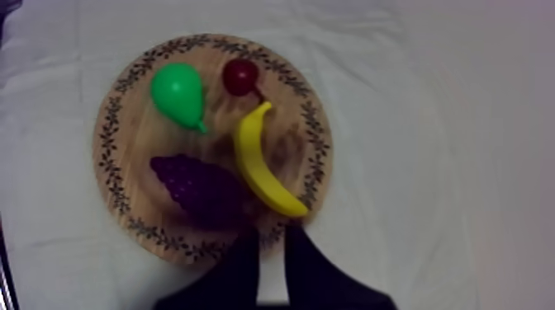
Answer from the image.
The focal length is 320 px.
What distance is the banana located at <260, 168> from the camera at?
36.2 cm.

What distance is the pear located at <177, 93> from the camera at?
33.6 cm.

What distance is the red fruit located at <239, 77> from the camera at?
37.4 cm.

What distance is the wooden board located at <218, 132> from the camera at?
39.1 cm.

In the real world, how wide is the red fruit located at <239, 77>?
4.4 cm.

